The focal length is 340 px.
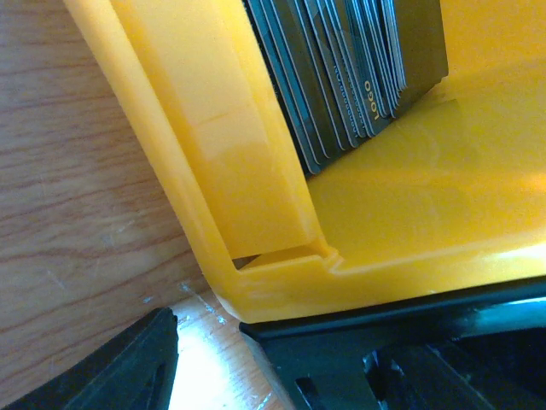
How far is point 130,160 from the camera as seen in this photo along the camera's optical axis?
84 mm

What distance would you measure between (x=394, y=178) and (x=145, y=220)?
0.220 feet

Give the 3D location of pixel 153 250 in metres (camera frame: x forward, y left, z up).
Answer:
(0.089, 0.031, -0.012)

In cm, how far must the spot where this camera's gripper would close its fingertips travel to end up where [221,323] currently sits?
1.8

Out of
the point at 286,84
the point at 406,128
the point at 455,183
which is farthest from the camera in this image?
the point at 406,128

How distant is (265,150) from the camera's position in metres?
0.060

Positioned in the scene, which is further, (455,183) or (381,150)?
(381,150)

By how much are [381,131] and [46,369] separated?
0.130 meters

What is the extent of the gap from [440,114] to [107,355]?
13.3 cm

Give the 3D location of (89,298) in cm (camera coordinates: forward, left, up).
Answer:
(8.1, 4.4, -2.2)

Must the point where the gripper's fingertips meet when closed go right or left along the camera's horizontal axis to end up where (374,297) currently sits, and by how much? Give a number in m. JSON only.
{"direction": "right", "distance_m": 0.019}

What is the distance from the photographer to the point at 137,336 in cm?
7.3

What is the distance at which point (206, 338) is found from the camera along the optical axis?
0.100 m

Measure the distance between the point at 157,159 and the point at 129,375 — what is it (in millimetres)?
44

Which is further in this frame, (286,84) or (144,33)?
(286,84)

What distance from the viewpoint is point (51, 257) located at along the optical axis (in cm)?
7.6

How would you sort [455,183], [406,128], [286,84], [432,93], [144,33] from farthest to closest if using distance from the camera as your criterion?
[432,93], [406,128], [286,84], [455,183], [144,33]

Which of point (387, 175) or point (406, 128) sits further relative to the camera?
point (406, 128)

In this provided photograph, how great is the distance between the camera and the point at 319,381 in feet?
0.251

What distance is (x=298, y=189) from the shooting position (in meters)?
0.062

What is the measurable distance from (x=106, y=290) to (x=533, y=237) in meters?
0.091

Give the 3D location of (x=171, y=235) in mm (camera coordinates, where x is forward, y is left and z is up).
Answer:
(92, 27, -8)

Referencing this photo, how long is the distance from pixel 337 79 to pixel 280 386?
9.7cm

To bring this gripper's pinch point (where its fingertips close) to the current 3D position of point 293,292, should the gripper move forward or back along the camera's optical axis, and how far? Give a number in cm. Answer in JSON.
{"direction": "back", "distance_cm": 2.9}

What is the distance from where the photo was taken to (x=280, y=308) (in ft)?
0.224

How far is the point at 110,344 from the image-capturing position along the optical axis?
6.9 centimetres

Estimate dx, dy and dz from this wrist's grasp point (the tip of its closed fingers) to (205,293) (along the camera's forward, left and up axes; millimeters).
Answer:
(4, 21, 9)
